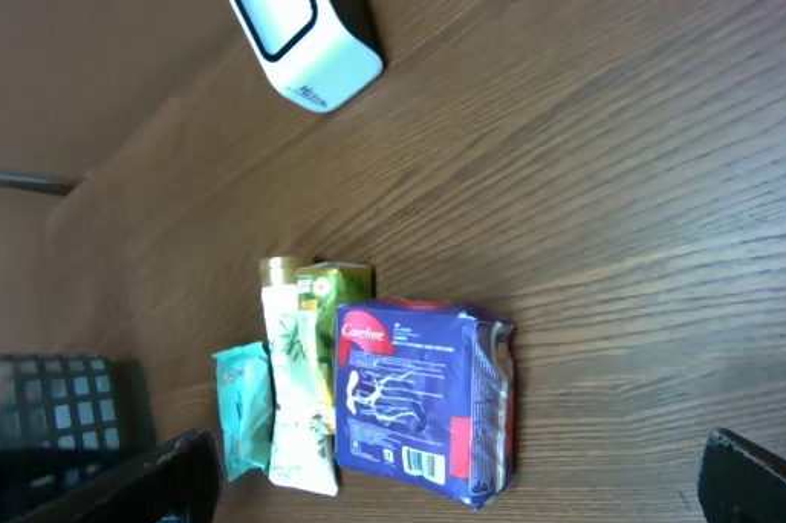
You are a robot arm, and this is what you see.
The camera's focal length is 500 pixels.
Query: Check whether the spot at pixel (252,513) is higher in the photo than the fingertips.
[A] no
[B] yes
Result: [A] no
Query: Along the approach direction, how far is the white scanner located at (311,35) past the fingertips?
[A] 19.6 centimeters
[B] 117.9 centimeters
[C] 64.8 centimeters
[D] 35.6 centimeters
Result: [D] 35.6 centimeters
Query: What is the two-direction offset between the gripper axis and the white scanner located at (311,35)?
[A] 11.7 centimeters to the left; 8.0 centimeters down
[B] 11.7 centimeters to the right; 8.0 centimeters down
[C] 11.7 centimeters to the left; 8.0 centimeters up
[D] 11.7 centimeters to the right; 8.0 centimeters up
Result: [C] 11.7 centimeters to the left; 8.0 centimeters up
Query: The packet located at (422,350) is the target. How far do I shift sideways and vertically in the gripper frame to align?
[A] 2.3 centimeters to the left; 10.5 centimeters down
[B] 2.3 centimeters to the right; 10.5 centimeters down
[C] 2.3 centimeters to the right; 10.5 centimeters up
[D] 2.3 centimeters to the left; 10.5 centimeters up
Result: [A] 2.3 centimeters to the left; 10.5 centimeters down
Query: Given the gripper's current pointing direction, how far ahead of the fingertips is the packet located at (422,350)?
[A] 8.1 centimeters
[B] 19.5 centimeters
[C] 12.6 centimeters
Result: [B] 19.5 centimeters
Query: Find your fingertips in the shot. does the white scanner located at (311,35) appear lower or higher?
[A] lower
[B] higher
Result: [B] higher
